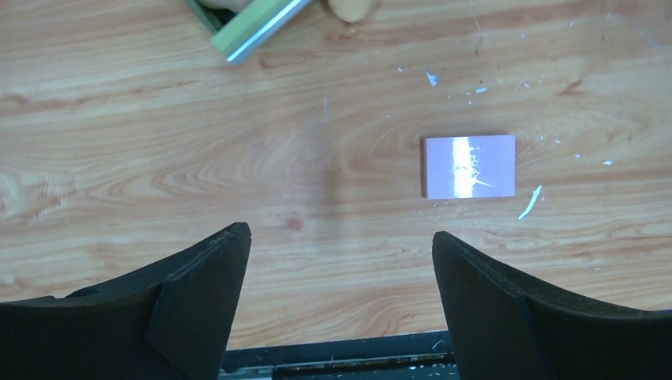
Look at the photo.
Prompt: Report the depth value at the spot at column 336, row 349. Don't use digits.
Response: Three hundred twenty-six millimetres.

Prompt: How far does the spot at column 518, row 68 lie from the point of view of this shot? Don't use digits.
Response: Two hundred eighty-three millimetres.

Prompt: is the spot at column 605, row 88 more distant from the lens than the spot at column 514, row 296
(yes/no)
Response: Yes.

Prompt: Report the point-to-point distance between the spot at column 518, row 68 and the spot at column 336, row 349. Don't use digits.
Response: Two hundred ninety-nine millimetres.

Prompt: Distance of the spot at column 92, row 292 from the lens? Don't use digits.
Response: Seventy-five millimetres.

Prompt: What depth would a depth sensor at the camera report for the spot at column 507, row 92? Don't use digits.
Response: Two hundred eighty-six millimetres.

Prompt: Camera distance of the spot at column 150, row 155? Don't use digits.
Response: Three hundred six millimetres.

